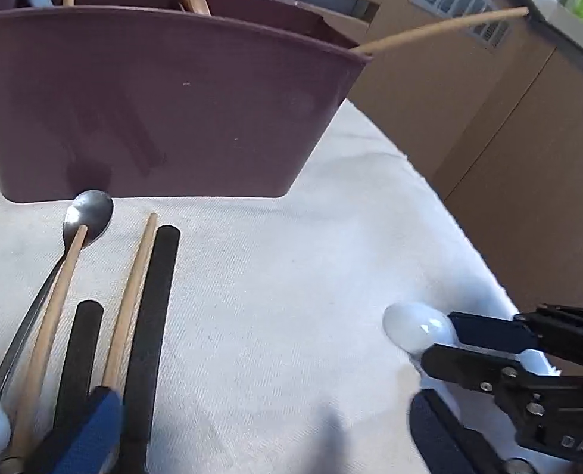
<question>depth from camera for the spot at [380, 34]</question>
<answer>about 405 millimeters</answer>
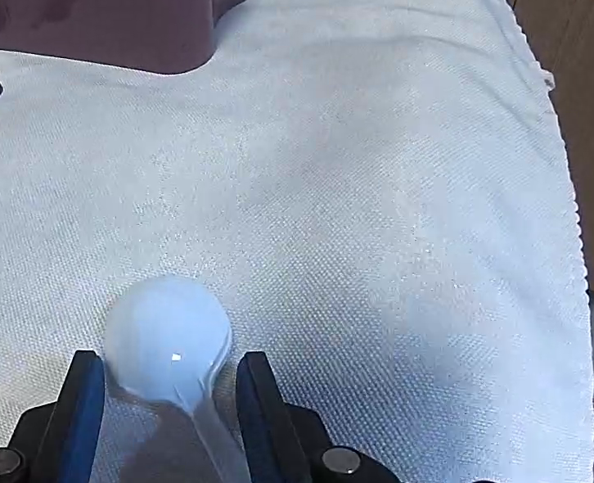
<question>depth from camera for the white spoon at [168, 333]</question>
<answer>about 123 millimeters</answer>
